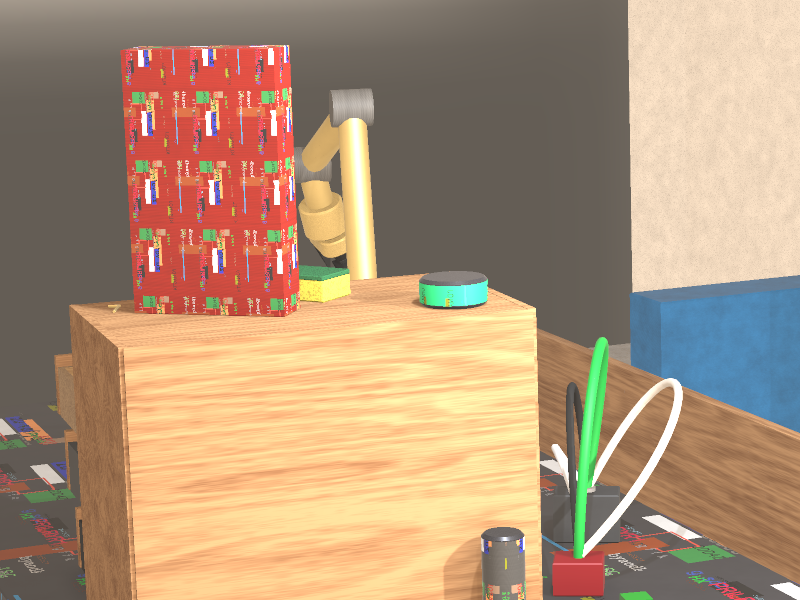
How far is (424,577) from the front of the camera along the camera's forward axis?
2851mm

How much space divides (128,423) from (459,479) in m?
0.420

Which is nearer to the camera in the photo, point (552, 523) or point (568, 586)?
point (568, 586)

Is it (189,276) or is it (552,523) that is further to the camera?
(552,523)

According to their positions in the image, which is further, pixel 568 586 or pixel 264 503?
pixel 568 586

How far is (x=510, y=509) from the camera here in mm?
2874

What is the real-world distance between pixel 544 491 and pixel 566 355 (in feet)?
1.299

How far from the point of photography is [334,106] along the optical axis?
11.337 ft

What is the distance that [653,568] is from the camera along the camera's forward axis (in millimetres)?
3118

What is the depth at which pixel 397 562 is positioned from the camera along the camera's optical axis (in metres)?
2.837

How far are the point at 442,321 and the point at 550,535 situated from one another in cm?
59.5

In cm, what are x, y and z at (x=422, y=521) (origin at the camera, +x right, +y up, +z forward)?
(2.7, -27.0, 283.9)

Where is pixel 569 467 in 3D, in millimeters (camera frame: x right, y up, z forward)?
(221, -218, 3033)

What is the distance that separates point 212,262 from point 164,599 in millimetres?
417

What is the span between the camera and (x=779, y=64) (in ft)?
25.669

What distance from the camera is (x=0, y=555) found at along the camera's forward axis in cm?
328.3

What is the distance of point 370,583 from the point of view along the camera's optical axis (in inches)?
111.42
